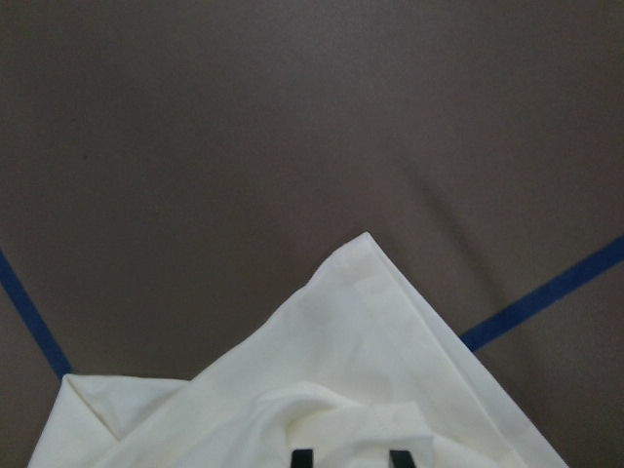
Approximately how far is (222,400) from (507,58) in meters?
0.218

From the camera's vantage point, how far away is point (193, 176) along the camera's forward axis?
235mm

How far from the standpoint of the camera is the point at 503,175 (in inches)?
8.50

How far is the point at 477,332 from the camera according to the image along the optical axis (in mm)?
215

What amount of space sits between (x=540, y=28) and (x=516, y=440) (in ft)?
0.637

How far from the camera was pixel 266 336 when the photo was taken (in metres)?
0.224

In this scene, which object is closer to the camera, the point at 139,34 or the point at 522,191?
the point at 522,191

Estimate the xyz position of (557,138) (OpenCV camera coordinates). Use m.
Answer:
(0.116, -0.044, 0.213)

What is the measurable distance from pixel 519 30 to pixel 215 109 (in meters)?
0.154

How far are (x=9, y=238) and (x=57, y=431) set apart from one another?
0.351ft

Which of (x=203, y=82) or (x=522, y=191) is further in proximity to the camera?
(x=203, y=82)

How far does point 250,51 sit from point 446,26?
9.9 centimetres

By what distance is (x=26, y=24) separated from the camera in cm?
24.7

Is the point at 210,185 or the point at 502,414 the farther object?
the point at 210,185

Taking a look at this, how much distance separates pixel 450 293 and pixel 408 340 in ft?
0.101

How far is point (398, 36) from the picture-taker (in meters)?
0.223

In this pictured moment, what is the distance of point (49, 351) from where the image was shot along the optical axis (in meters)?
0.243

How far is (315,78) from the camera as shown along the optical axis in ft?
0.748

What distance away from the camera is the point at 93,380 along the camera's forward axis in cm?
23.6

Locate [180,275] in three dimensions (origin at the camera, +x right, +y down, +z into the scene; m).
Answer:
(-0.069, 0.022, 0.235)

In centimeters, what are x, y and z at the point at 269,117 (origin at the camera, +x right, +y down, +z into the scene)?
(-2.2, -5.9, 23.1)
